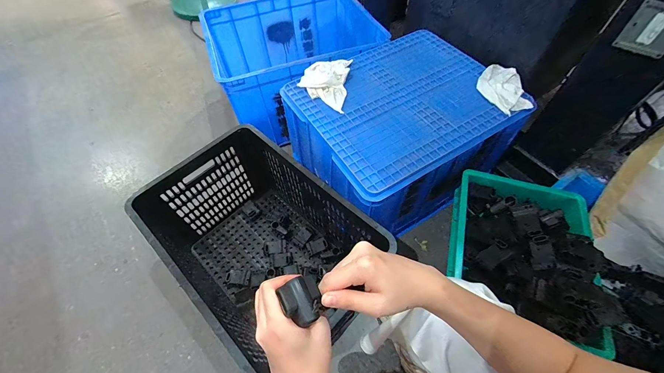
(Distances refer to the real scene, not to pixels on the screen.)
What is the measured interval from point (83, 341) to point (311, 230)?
0.71 metres

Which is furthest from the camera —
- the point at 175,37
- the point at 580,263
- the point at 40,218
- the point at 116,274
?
the point at 175,37

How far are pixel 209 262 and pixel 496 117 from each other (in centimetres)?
90.8

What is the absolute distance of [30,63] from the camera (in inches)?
59.24

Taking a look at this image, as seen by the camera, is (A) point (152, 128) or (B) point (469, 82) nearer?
(B) point (469, 82)

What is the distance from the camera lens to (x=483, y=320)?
0.29 meters

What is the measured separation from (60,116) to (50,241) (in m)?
0.67

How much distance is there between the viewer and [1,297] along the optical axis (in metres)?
0.88

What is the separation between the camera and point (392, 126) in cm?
71.0

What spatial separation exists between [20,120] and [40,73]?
1.122 feet

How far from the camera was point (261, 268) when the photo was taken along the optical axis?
0.85m

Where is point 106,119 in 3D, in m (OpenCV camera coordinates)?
(-1.020, -0.305, 1.276)

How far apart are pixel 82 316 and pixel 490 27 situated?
4.763ft

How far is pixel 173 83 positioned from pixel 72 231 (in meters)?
0.79

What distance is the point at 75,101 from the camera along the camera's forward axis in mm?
1344

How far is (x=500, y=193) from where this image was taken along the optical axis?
640 millimetres

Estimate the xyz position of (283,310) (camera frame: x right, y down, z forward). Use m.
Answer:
(-0.044, 0.114, 0.259)

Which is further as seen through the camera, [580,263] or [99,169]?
[99,169]

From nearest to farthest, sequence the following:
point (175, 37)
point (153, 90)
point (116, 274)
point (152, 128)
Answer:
point (116, 274), point (152, 128), point (153, 90), point (175, 37)

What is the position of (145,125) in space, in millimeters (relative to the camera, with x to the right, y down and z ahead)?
(-830, -272, 1254)

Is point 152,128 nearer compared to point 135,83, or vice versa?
point 152,128

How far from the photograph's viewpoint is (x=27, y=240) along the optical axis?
97.2cm

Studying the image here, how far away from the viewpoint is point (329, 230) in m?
0.83
